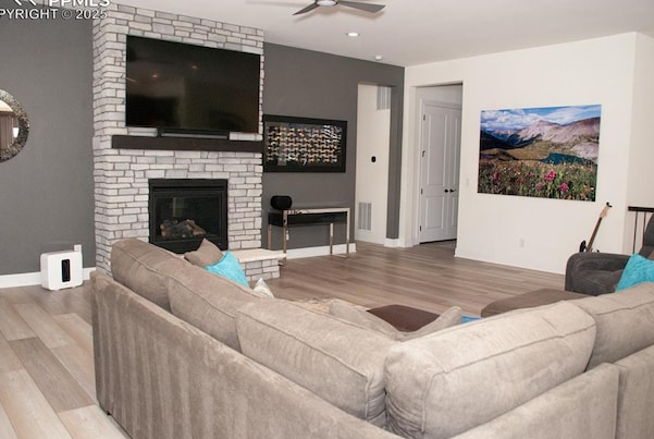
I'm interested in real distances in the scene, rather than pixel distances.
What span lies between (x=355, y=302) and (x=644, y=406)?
3.52 meters

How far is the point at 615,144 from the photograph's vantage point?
6.41 metres

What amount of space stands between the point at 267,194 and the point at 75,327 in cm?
342

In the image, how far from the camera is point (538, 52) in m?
6.99

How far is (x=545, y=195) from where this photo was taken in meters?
7.04

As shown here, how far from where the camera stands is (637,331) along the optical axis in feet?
6.03

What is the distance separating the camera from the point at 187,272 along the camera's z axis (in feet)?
7.38

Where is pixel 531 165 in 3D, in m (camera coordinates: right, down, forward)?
(2.64, -0.70, 7.18)

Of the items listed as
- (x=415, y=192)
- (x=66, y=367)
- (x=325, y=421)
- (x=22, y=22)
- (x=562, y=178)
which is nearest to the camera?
(x=325, y=421)

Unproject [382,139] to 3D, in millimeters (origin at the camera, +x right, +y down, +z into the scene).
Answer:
(897, -1283, 8967)

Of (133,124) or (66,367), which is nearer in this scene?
(66,367)

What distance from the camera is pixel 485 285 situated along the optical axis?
6139 millimetres

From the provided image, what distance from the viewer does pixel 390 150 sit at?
881cm

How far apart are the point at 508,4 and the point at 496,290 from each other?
2853 mm

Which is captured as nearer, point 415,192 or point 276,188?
point 276,188

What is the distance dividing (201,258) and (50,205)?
12.3ft

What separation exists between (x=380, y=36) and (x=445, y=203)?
146 inches

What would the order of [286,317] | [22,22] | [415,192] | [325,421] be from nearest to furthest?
[325,421] < [286,317] < [22,22] < [415,192]

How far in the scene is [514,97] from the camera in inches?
286

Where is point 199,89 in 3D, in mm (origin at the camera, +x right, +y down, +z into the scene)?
(-1397, -1421, 6067)

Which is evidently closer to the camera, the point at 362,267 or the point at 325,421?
the point at 325,421

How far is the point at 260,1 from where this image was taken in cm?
529

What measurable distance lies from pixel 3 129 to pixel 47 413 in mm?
3525
